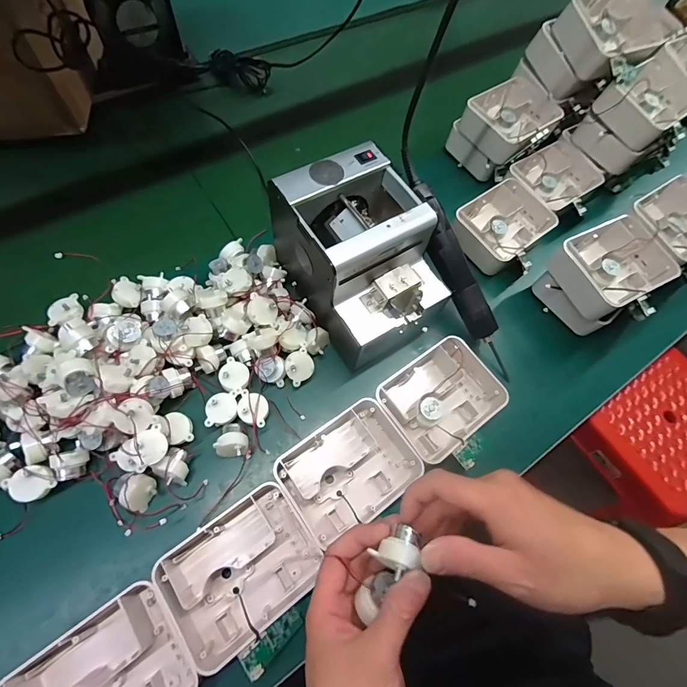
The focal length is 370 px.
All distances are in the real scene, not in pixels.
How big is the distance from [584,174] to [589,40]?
0.566ft

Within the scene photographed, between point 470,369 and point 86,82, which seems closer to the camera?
point 470,369

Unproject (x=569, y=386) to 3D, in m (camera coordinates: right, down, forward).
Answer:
(0.292, 0.056, 0.479)

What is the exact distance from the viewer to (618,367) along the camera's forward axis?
19.00 inches

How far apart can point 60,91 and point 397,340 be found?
58.5 centimetres

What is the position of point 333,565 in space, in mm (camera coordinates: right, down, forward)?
(-7, 160, 267)

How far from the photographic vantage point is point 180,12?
768mm

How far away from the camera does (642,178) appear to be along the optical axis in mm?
595

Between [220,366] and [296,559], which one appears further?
[220,366]

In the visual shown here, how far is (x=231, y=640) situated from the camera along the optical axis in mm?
323

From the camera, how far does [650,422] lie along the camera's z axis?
0.713m

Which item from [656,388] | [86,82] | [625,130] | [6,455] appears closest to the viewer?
[6,455]

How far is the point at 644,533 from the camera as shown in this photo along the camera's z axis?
0.245 meters

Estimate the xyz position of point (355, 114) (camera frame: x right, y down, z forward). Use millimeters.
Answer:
(21, -389, 630)

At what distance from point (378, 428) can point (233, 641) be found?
9.15 inches

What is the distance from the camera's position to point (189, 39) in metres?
0.757

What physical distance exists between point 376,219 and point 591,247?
0.299 meters

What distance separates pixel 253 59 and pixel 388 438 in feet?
2.199

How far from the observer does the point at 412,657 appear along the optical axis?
40.7cm

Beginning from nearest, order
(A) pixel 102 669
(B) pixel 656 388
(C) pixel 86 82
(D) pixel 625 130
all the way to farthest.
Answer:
(A) pixel 102 669 → (D) pixel 625 130 → (C) pixel 86 82 → (B) pixel 656 388

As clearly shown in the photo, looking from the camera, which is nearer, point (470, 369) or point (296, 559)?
point (296, 559)

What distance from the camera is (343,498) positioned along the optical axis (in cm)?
38.1

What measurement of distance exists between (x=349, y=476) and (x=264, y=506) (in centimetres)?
9.1
